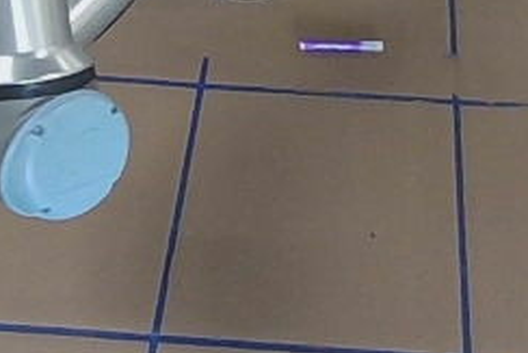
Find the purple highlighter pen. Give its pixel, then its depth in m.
(310, 44), 1.297 m
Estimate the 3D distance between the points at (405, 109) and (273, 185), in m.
0.242
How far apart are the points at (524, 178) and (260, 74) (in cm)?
43.3
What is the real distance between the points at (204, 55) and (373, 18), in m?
0.289
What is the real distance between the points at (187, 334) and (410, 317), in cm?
28.9
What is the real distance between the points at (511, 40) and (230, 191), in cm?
52.9
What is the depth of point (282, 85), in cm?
125.5
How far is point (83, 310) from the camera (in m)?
1.048
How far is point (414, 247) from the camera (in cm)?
109.8
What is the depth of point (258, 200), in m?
1.142
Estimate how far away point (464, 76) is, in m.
1.269
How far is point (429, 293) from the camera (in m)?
1.061
